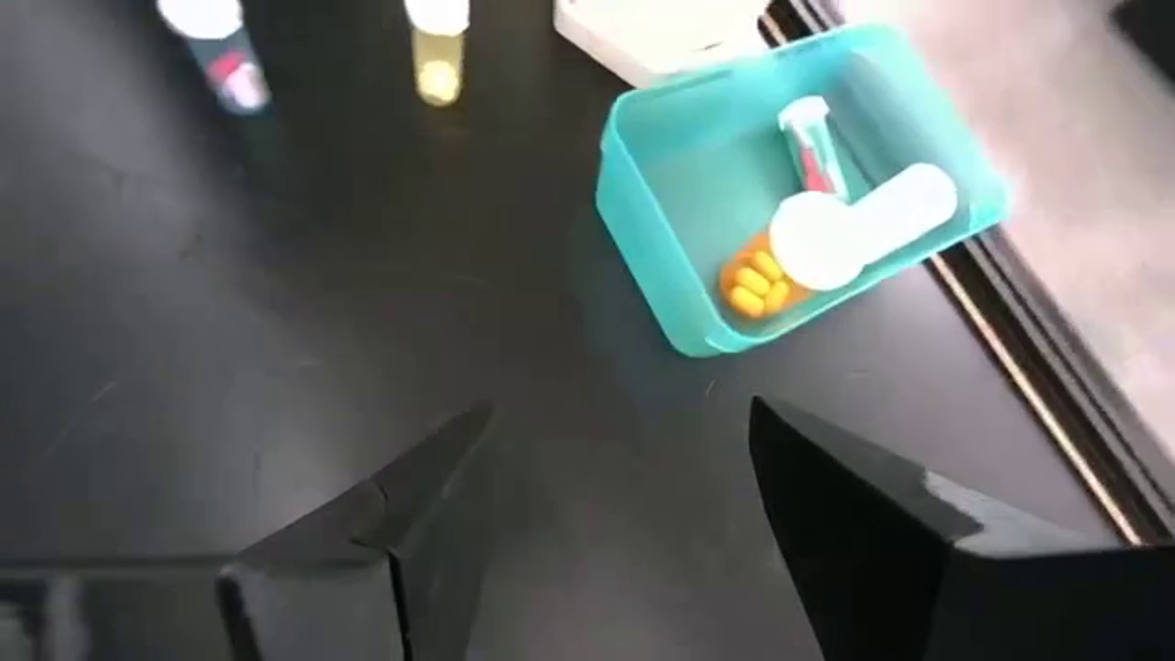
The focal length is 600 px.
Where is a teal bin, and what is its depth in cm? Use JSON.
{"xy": [700, 175], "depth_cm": 33.5}
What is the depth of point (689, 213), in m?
0.327
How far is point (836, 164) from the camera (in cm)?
33.4
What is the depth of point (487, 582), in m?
0.253
